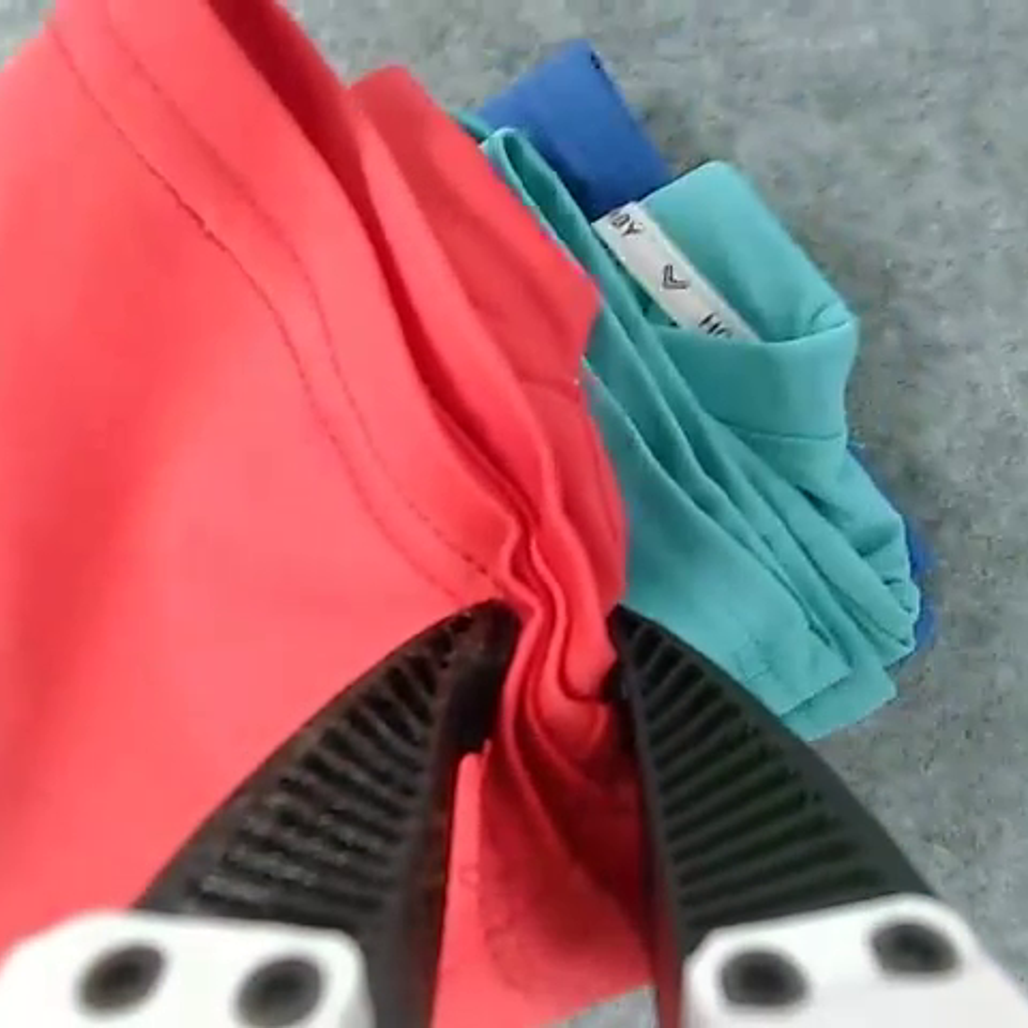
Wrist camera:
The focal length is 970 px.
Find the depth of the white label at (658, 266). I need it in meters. 0.20 meters
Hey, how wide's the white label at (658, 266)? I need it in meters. 0.01 meters
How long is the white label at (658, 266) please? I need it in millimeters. 34 millimeters
